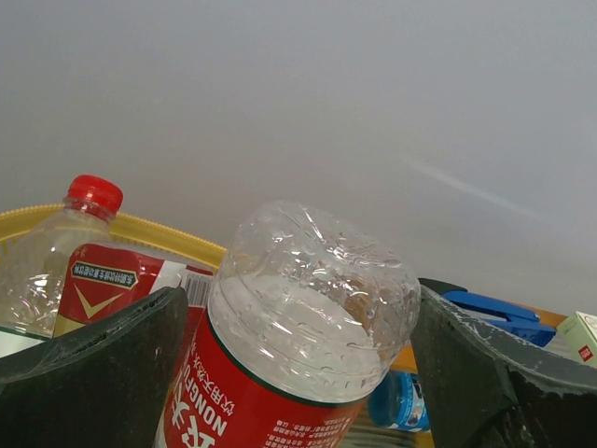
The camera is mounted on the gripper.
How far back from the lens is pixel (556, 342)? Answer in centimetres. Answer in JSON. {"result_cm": 40.2}
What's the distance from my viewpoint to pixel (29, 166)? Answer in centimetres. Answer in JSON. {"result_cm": 34.7}
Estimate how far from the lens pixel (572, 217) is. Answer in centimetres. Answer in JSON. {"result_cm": 40.9}
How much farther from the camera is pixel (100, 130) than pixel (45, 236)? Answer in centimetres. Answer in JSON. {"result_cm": 8.2}
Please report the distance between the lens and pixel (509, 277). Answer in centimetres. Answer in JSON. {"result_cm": 47.2}
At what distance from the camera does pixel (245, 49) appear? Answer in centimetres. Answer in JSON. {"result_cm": 29.4}
